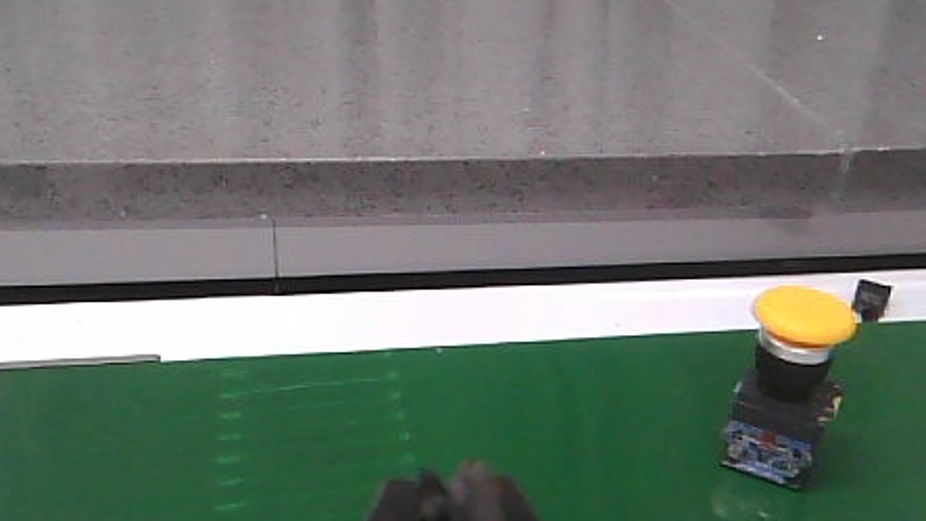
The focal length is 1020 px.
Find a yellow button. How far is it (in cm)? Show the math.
Position in the image: (803, 315)
Endpoints: (756, 316), (854, 316)
Size in pixels = 854 − 756 = 98 px
Actual size ≈ 3.8 cm
Depth = focal length × actual size ÷ size in pixels = 1020 × 3.8 ÷ 98 = 39.6 cm
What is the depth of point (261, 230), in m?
0.654
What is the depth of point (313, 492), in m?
0.406
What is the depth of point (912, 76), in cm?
81.4
